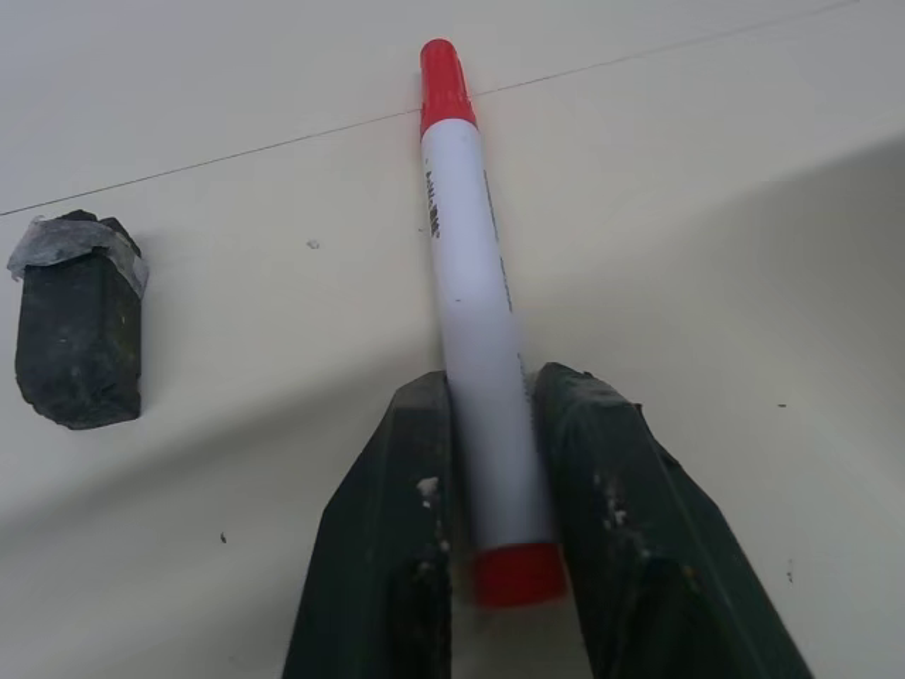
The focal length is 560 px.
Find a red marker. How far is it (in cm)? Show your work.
Position in the image: (474, 313)
Edge pixels: (441, 327), (513, 317)
Size in pixels = sqrt((513 - 441)**2 + (327 - 317)**2) = 73 px
True size ~ 1.4 cm
Distance = focal length * true size / size in pixels = 560 * 1.4 / 73 = 10.7 cm
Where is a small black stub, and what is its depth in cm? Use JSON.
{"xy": [78, 341], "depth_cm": 9.2}
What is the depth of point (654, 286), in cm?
11.4
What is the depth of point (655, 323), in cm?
11.0
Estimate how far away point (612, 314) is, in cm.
11.0
